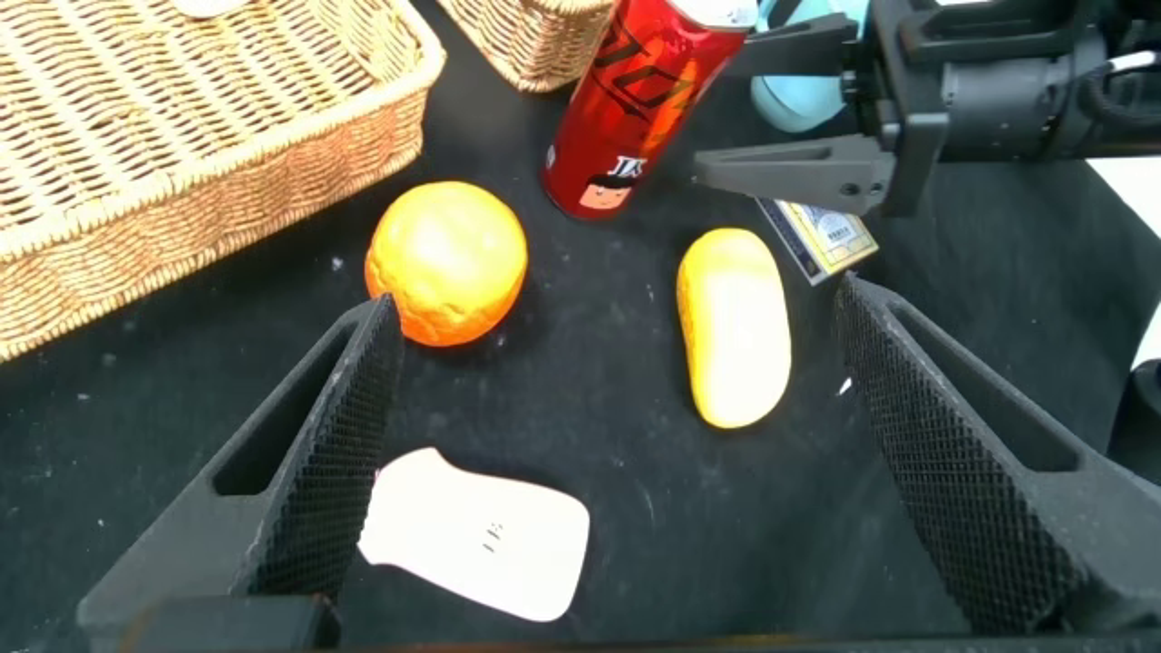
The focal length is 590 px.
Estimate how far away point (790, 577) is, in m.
0.32
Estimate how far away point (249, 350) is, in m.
0.27
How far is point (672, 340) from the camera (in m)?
0.35
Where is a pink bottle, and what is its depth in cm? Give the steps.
Position in the image: (483, 532)
Opposite edges: (455, 593), (495, 477)
Apparent size = sqrt((495 - 455)^2 + (593 - 477)^2) = 123 px
Real size ≈ 4.9 cm
Distance from the camera = focal length * real size / apparent size = 590 * 4.9 / 123 = 23.5 cm
